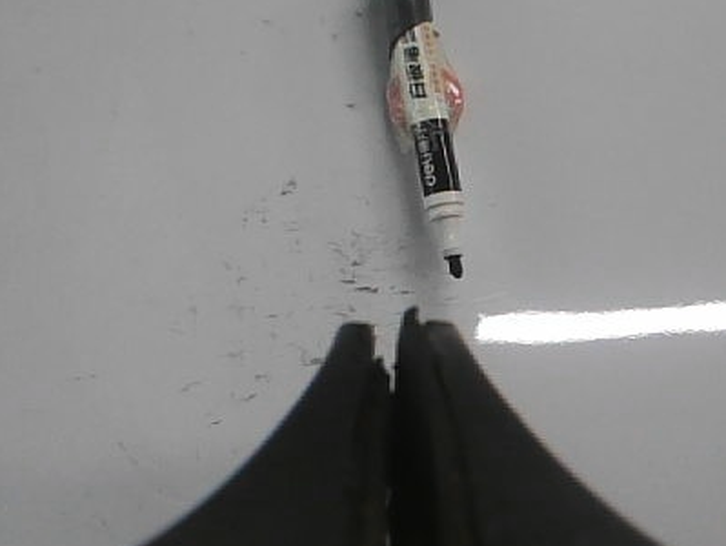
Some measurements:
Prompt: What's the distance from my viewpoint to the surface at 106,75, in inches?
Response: Somewhere near 14.1 inches.

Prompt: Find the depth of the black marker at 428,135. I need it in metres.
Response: It's 0.321 metres away.

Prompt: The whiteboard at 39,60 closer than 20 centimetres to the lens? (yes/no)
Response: No

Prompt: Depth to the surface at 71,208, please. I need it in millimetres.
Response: Somewhere near 353 millimetres.

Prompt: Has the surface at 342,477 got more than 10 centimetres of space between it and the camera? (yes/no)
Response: No

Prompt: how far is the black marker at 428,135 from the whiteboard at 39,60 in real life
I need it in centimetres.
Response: 16.3 centimetres or so.

